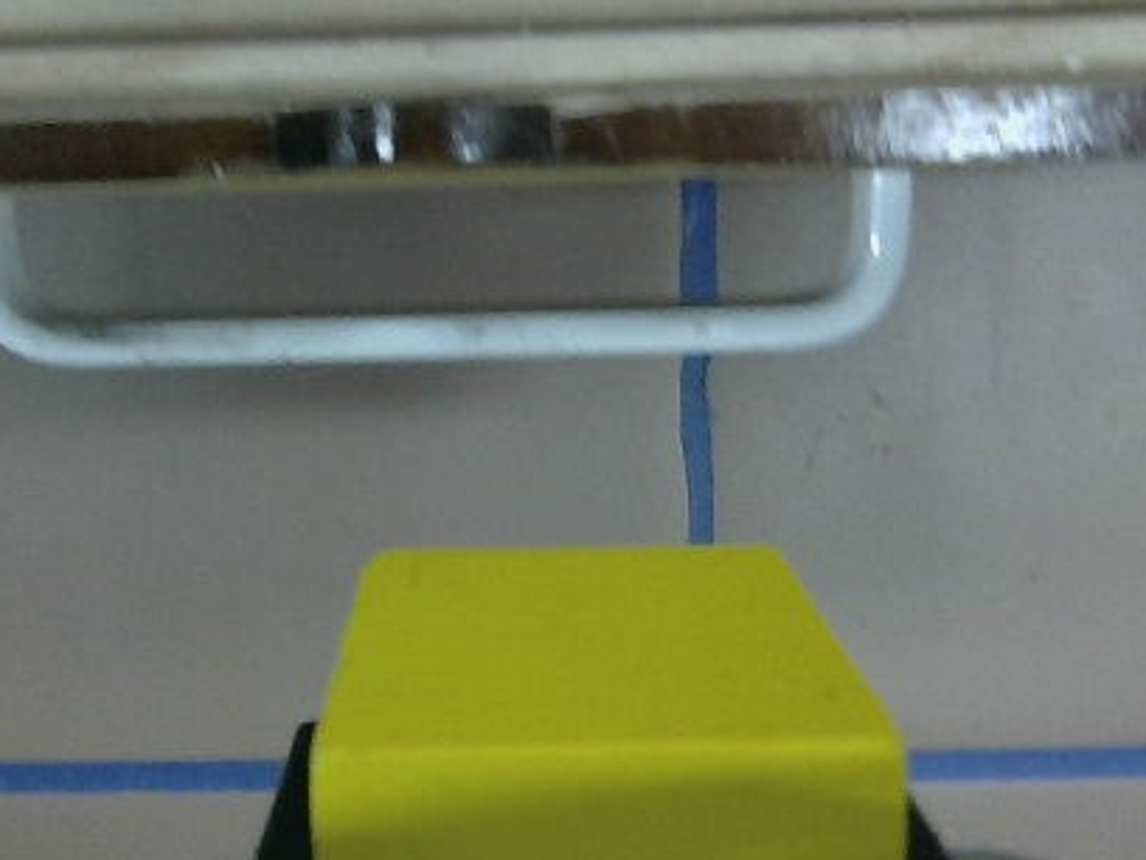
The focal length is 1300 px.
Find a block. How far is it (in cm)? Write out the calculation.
Location: (608, 765)
Endpoints: (313, 768), (903, 768)
Span in pixels = 903 - 313 = 590 px
Physical span ≈ 5.0 cm
Distance = focal length * physical span / span in pixels = 1300 * 5.0 / 590 = 11.0 cm
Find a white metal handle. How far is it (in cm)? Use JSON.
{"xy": [7, 307], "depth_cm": 23.5}
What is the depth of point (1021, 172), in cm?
36.6
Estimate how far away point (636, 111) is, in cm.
18.8
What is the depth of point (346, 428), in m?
0.383
